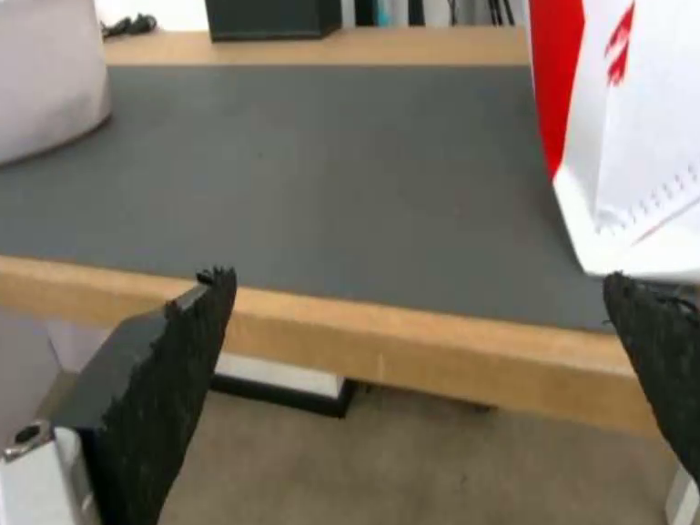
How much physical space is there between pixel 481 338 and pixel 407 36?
595mm

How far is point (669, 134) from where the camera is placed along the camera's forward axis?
0.184m

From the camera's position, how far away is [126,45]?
85.0 centimetres

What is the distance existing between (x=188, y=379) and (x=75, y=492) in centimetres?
3.2

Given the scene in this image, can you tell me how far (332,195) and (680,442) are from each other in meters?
0.248

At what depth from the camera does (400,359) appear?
8.71 inches

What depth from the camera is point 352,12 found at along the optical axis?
3.220 ft

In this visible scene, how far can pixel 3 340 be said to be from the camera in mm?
1273

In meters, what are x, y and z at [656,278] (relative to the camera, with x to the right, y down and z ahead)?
(0.147, 0.006, 0.202)

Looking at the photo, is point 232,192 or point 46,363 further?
point 46,363

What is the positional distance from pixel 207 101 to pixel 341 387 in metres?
0.821

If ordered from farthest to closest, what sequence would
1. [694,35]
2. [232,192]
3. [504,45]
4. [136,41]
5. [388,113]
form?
[136,41]
[504,45]
[388,113]
[232,192]
[694,35]

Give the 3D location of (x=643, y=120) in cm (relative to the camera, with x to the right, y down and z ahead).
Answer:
(12.9, -4.7, 18.8)

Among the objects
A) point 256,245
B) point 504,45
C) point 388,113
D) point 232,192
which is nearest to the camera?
point 256,245

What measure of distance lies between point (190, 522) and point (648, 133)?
1.138 m

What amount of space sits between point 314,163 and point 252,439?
0.981 metres

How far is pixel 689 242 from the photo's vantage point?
19.2cm

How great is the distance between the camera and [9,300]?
0.312 metres

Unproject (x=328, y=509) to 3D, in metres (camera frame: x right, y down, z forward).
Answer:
(-0.050, 0.440, 1.040)

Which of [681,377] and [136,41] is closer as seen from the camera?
[681,377]

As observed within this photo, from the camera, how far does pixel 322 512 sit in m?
1.038

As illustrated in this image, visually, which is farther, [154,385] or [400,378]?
[400,378]

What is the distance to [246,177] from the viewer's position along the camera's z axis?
1.142 feet
